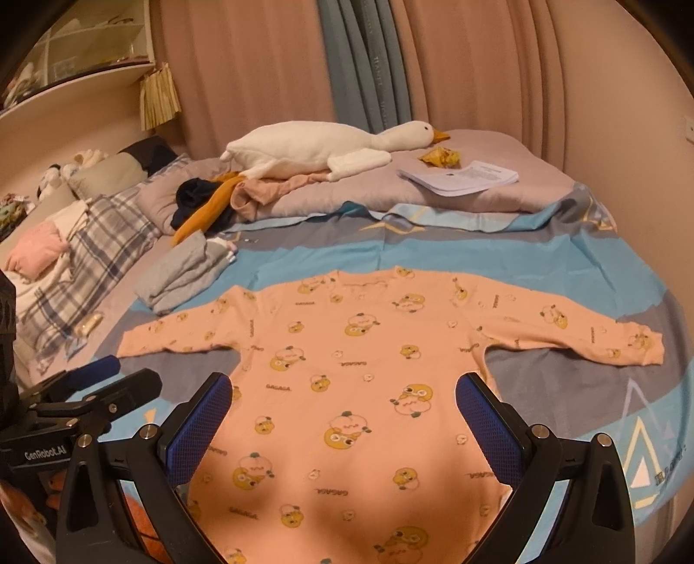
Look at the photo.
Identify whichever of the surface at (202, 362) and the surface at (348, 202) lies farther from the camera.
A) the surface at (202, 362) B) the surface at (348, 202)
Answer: B)
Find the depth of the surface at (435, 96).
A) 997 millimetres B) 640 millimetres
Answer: A)
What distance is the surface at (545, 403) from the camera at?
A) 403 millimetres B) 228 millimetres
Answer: B)
